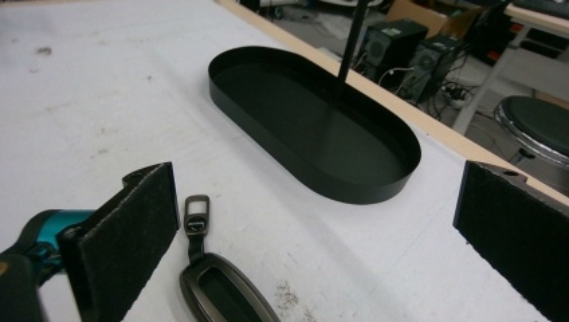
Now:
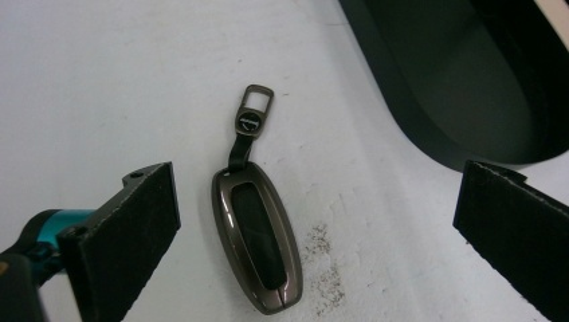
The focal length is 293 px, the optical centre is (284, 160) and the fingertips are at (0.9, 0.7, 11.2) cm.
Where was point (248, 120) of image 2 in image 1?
[195, 222]
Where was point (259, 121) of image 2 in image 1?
[204, 220]
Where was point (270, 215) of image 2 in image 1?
[240, 288]
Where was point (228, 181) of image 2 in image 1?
[194, 273]
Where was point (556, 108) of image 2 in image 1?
[402, 143]
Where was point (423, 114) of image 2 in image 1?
[322, 173]
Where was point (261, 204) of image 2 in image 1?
[228, 283]
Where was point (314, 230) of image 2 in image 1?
[279, 289]
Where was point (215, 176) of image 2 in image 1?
[180, 275]
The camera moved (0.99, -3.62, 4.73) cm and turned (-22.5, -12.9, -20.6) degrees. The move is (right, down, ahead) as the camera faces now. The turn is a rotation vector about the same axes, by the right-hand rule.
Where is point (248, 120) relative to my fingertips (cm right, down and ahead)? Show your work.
Match in image 1: (195, 222)
Lens distortion: small
Corrected for the turn = (195, 222) rotated by (22.5, 12.9, 20.6) degrees = (267, 84)
Parallax in y = 84 - 120 = -36 px
Pixels from centre = 84 - 160 = -76 px
Depth = (focal length · move down - pixels from centre · move ahead) / parallax = (293 · (-3.62) - (-76) · 4.73) / (-36) = (-1060.66 - (-359.48)) / (-36) = -701.18 / (-36) = 19.5 cm
Right of the camera = (x - centre x) · depth / focal length = (248 - 284) · 19.5 / 293 = -2.4 cm
Down from the camera = (y - centre y) · depth / focal length = (120 - 160) · 19.5 / 293 = -2.7 cm
From the fingertips = (right, down, depth) - fingertips = (-2.4, -2.7, 19.5) - (0.9, 0.7, 11.2) = (-3.3, -3.4, 8.3) cm
Would the fingertips close on that exact spot? no
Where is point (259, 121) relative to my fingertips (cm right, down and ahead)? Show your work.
Match in image 1: (204, 220)
Lens distortion: small
Corrected for the turn = (204, 220) rotated by (22.5, 12.9, 20.6) degrees = (276, 86)
Parallax in y = 86 - 121 = -35 px
Pixels from centre = 86 - 160 = -74 px
Depth = (focal length · move down - pixels from centre · move ahead) / parallax = (293 · (-3.62) - (-74) · 4.73) / (-35) = (-1060.66 - (-350.02)) / (-35) = -710.64 / (-35) = 20.3 cm
Right of the camera = (x - centre x) · depth / focal length = (259 - 284) · 20.3 / 293 = -1.7 cm
Down from the camera = (y - centre y) · depth / focal length = (121 - 160) · 20.3 / 293 = -2.7 cm
From the fingertips = (right, down, depth) - fingertips = (-1.7, -2.7, 20.3) - (0.9, 0.7, 11.2) = (-2.6, -3.4, 9.1) cm
Would the fingertips close on that exact spot? no
